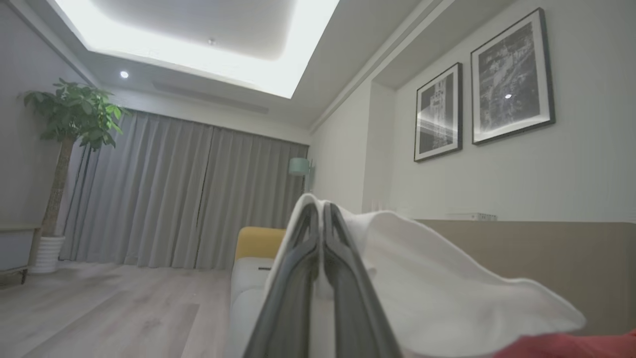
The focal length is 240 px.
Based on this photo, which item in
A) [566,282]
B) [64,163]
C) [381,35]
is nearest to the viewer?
[566,282]

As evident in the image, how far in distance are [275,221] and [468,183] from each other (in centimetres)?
287.0

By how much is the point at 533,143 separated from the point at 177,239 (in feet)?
12.442

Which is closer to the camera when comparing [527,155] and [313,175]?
[527,155]

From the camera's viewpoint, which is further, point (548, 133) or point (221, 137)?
point (221, 137)

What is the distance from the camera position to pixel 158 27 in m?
2.386

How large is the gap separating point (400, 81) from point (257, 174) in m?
2.433

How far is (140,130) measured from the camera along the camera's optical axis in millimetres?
3343

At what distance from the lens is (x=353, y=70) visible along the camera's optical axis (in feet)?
8.307

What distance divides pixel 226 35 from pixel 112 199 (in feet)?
8.376

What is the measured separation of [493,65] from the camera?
54.41 inches

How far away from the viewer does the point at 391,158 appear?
2.224 metres

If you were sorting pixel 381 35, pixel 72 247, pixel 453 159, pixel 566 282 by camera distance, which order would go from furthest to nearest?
pixel 72 247 → pixel 381 35 → pixel 453 159 → pixel 566 282

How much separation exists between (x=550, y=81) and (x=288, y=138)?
130.75 inches

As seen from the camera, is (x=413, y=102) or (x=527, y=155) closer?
(x=527, y=155)

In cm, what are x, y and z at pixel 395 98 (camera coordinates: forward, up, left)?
(233.6, 88.5, -75.4)

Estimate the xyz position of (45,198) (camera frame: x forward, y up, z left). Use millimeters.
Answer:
(2377, -88, 2829)

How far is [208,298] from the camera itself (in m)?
2.233

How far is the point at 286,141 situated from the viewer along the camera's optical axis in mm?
4006

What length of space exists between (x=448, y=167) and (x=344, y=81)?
5.393 feet

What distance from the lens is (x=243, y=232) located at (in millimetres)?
2864

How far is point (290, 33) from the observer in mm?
2313

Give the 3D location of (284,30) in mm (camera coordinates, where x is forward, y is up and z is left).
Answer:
(2289, 1520, 317)
